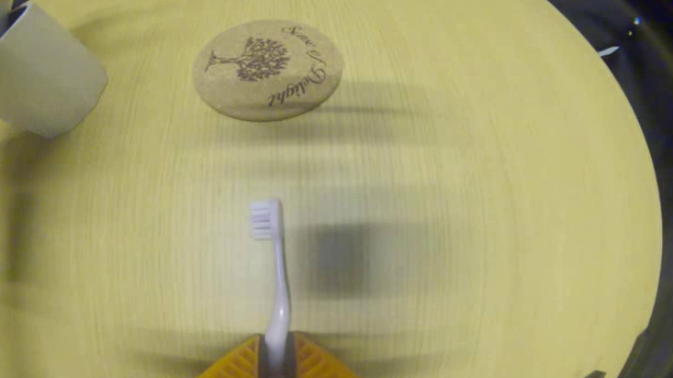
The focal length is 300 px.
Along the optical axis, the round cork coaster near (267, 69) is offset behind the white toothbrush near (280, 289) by 3.0 cm.
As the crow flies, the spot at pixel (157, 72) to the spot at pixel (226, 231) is 14.1 cm.
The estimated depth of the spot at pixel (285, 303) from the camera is 13.7 cm.
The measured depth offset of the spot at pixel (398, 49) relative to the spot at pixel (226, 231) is 4.8 cm.
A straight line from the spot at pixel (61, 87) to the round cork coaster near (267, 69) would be 13.5 cm long.
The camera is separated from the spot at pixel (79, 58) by 11.6 cm.
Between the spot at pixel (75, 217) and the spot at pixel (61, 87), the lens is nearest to the spot at pixel (61, 87).
